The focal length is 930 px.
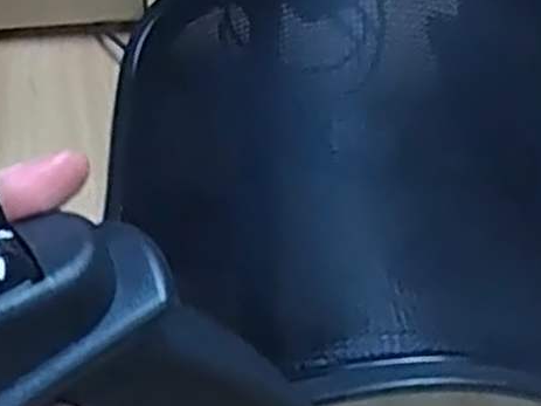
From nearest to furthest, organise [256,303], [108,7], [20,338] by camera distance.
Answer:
[20,338], [256,303], [108,7]

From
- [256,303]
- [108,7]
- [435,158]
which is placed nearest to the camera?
[256,303]

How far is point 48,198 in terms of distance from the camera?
25.2 cm

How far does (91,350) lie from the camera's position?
0.803ft

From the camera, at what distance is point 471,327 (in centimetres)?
69.5

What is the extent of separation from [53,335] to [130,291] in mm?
24

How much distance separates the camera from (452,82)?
75.9 cm

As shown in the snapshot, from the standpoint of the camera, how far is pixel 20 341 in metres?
0.234

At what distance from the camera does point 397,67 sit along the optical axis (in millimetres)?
769

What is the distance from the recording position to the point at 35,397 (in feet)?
0.785

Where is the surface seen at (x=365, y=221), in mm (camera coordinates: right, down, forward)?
(71, 14, 719)

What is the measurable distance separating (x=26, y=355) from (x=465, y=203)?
0.537 meters

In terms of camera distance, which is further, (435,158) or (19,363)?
(435,158)

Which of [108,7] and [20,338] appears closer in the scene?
[20,338]

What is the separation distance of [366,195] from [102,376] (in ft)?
1.608

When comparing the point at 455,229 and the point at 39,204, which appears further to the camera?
the point at 455,229

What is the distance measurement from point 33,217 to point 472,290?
1.653 ft

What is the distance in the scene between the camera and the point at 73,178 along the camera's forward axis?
25.3 cm

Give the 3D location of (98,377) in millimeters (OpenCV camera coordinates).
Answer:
(-47, 48, 253)

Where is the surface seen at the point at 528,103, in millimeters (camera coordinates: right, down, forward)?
(199, -77, 747)

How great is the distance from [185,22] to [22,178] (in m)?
0.557

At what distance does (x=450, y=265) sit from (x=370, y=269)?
59 millimetres

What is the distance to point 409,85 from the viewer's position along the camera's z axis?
2.497ft
